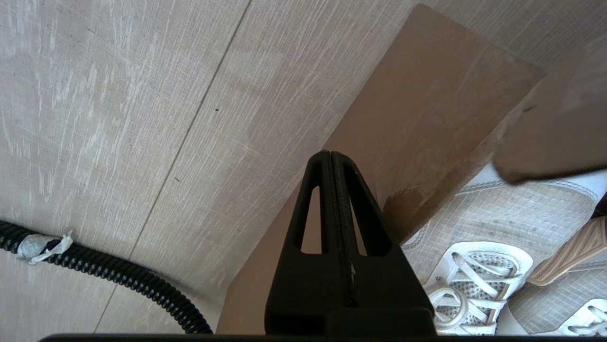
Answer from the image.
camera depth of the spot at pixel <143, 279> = 32.1 centimetres
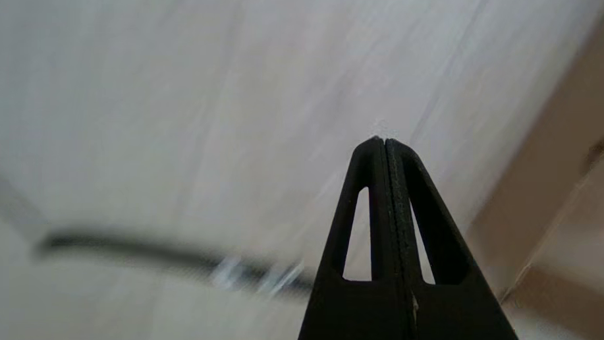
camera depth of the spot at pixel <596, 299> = 41.5 centimetres
